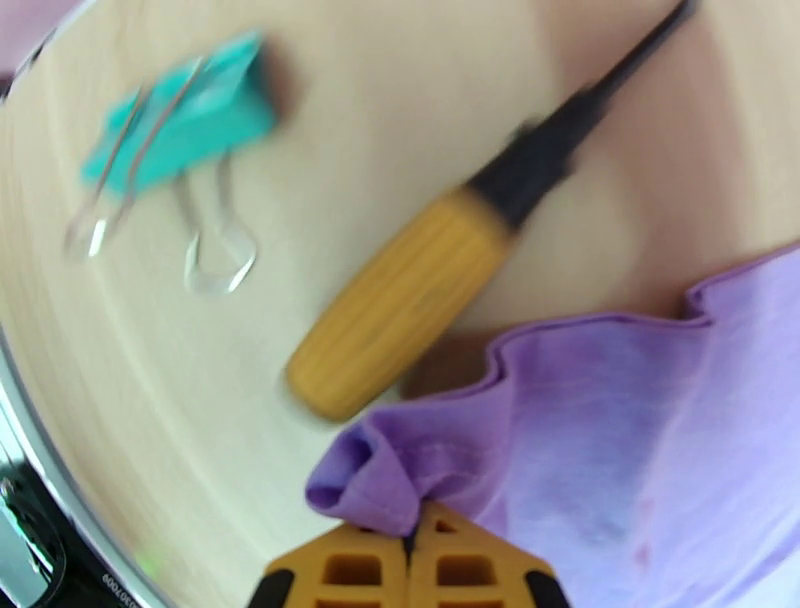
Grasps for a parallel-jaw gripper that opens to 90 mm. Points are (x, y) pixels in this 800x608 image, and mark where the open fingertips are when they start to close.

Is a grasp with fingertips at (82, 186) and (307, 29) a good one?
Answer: Yes

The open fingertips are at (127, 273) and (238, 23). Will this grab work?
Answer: No

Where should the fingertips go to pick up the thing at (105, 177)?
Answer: [[72, 185], [330, 51]]

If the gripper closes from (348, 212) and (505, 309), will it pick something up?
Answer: Yes

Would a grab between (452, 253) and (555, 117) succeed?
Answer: No

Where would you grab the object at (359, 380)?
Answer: [[438, 122], [567, 244]]

